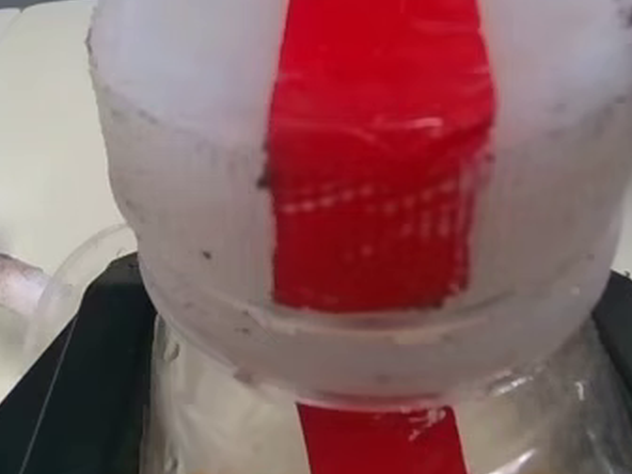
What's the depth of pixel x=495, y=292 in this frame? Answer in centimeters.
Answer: Around 6.0 cm.
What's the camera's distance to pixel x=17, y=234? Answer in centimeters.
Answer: Around 33.7 cm.
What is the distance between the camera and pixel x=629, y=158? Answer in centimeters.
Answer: Around 6.1 cm.
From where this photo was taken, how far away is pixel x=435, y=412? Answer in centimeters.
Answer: Around 6.4 cm.
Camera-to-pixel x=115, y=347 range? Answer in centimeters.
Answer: Around 7.0 cm.
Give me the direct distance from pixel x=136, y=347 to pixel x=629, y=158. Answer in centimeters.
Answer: Around 4.6 cm.
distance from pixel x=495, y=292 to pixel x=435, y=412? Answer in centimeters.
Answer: Around 1.2 cm.
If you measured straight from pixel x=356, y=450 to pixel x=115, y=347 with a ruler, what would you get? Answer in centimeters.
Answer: Around 2.4 cm.
